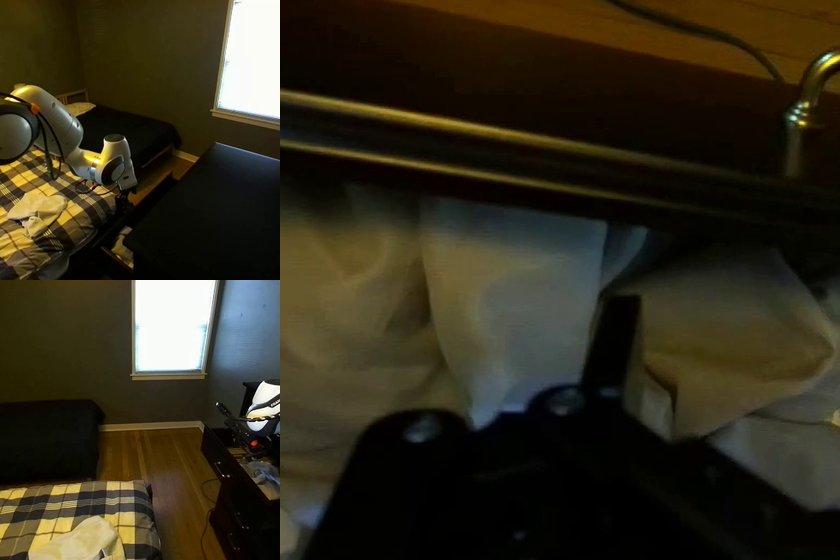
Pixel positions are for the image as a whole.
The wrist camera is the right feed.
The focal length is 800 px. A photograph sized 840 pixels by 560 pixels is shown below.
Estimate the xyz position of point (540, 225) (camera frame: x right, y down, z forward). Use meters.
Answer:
(-0.005, -0.016, 0.238)

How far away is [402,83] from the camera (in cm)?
23.1

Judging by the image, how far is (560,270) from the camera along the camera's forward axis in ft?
0.792

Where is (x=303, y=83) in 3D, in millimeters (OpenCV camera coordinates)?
(-63, -50, 213)

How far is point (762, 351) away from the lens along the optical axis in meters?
0.270

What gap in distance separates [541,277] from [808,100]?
126 mm

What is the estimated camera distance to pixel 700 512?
8.5cm

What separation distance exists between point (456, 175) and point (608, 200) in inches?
1.50

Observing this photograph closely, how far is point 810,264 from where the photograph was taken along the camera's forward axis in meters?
0.284

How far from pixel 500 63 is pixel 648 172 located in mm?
96

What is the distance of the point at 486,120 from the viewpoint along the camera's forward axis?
0.212 metres

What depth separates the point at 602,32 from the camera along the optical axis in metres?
1.149

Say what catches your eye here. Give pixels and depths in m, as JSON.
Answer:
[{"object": "white cloth", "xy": [319, 320], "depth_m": 0.250}, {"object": "open drawer", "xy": [436, 135], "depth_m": 0.204}]

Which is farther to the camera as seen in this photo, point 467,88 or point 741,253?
point 741,253

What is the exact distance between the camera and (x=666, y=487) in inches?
3.53

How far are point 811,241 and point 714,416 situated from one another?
0.086 m

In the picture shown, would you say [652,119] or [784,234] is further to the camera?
[652,119]

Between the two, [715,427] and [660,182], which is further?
[715,427]
